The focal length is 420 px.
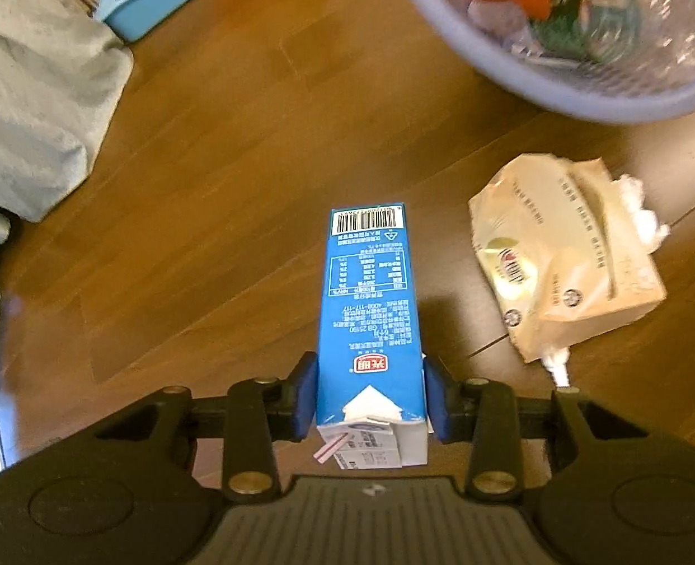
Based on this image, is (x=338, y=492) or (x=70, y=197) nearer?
(x=338, y=492)

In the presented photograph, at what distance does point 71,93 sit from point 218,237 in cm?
44.9

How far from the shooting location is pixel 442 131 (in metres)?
0.34

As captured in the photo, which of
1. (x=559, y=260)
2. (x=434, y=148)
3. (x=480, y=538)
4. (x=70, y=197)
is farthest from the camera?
(x=70, y=197)

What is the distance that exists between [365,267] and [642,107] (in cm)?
15.5

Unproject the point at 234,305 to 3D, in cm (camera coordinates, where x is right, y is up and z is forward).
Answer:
(-10.6, -2.2, 38.4)

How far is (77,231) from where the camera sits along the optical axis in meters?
0.55

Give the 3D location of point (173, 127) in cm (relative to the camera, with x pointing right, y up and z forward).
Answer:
(-23.7, 20.4, 50.4)

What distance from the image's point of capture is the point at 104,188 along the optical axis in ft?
1.79

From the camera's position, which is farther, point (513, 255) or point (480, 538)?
point (513, 255)

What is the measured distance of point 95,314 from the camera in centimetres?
47.9

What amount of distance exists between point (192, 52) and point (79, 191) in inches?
11.44

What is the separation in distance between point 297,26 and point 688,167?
465 mm

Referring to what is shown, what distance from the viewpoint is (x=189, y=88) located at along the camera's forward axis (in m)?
0.52

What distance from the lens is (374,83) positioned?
38.7cm

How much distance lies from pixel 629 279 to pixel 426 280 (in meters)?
0.15

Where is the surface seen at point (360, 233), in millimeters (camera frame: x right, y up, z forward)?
(6, 22, 192)

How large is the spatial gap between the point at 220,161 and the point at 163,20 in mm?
454

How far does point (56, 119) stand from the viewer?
52.8 centimetres

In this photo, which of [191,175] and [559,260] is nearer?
[559,260]

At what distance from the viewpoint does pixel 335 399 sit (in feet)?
0.45

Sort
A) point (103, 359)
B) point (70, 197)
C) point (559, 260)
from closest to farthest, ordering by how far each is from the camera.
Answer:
point (559, 260), point (103, 359), point (70, 197)

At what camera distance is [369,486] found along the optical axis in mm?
63
